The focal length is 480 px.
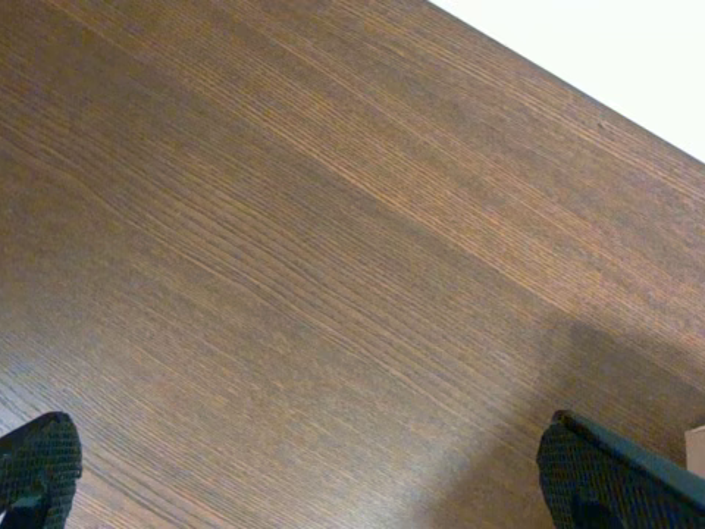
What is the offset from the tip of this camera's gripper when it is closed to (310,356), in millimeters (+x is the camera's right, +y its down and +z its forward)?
(-23, 31, 244)

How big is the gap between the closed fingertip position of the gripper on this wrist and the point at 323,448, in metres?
0.259

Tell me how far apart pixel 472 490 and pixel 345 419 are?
10.3 centimetres

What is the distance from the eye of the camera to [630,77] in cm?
37.3

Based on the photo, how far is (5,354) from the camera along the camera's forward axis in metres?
0.318

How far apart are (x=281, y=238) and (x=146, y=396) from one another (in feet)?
0.480

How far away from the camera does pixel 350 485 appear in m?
0.335

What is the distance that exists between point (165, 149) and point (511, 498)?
35.4 cm

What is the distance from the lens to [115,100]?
13.32 inches

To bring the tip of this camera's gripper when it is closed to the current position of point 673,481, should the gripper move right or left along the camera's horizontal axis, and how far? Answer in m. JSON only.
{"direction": "right", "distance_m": 0.051}

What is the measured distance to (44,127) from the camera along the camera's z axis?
1.089 feet

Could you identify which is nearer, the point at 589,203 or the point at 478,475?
the point at 478,475

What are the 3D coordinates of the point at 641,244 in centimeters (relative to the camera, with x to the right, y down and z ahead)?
(21.4, -1.5, 36.8)

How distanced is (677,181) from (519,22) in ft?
0.556

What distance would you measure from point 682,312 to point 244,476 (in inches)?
13.43

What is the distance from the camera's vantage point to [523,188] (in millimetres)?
363

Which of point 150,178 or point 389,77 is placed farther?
point 389,77

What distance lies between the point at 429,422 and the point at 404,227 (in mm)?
141

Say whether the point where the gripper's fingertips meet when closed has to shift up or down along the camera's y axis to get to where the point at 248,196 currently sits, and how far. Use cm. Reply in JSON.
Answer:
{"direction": "up", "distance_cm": 8.4}

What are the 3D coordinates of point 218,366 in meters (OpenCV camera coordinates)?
(-0.096, 0.072, 0.332)

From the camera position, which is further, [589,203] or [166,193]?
[589,203]

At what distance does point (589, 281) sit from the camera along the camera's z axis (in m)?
0.362

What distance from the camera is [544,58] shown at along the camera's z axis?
0.370 meters

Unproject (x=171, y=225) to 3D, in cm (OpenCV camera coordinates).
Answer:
(-13.1, -2.8, 33.6)

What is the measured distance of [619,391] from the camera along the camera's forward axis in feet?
1.176
